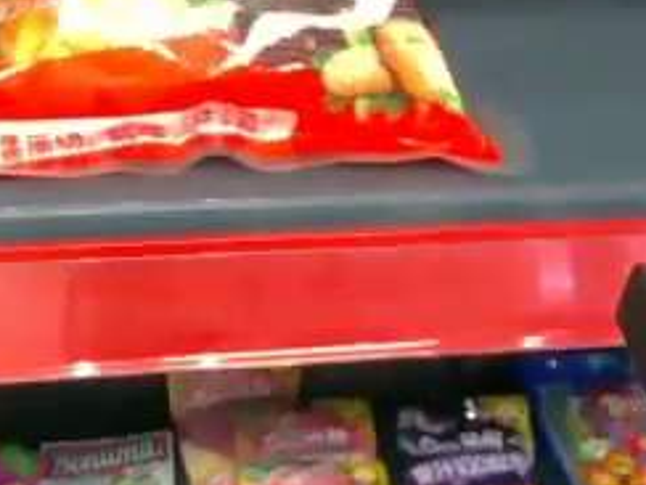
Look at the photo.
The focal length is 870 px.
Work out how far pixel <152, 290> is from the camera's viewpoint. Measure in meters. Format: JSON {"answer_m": 0.24}
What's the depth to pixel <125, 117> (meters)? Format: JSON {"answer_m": 0.26}
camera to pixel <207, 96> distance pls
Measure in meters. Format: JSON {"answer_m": 0.26}
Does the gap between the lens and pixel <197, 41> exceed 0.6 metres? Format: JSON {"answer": false}
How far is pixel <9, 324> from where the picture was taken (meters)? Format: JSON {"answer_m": 0.24}
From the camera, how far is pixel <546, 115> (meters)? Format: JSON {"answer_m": 0.32}
